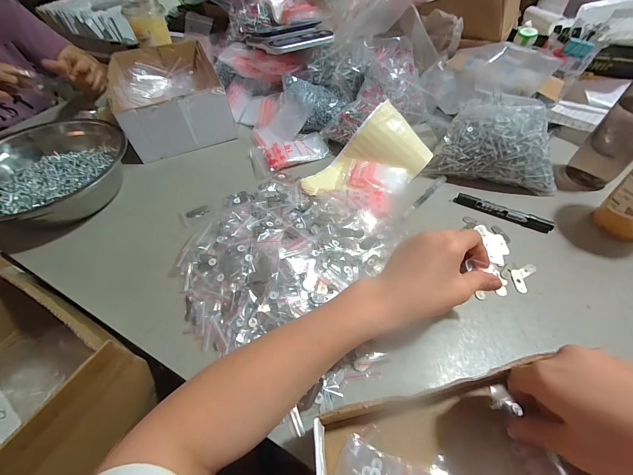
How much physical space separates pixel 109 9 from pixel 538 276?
4.498 ft

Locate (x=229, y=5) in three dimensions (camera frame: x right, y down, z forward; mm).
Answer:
(-199, -530, 652)

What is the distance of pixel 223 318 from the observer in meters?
0.337

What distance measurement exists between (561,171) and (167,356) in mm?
657

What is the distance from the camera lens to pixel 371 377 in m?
0.307

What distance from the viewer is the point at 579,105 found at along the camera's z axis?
23.56 inches

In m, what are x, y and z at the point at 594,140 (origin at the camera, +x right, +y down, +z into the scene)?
(0.437, -0.153, 0.449)

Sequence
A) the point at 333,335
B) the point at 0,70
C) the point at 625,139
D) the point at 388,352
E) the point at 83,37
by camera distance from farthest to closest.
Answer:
the point at 83,37
the point at 0,70
the point at 625,139
the point at 388,352
the point at 333,335

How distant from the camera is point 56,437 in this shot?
0.880 ft

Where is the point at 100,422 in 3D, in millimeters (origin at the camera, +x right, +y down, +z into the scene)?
(-231, 198, 305)

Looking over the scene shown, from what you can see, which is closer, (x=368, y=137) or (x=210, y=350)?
(x=210, y=350)

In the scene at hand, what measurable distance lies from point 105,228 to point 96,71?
0.367 m

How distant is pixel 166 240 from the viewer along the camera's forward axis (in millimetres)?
412

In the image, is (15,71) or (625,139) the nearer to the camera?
(625,139)

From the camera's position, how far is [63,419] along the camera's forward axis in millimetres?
268

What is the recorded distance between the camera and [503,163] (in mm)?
439

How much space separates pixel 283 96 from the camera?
56.2cm

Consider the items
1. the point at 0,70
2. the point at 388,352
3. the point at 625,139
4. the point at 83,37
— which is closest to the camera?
the point at 388,352

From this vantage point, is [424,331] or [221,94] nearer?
[424,331]

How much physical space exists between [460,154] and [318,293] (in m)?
0.325

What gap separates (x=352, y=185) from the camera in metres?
0.481

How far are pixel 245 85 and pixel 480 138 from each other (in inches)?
19.17

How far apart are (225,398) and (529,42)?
2.700 feet
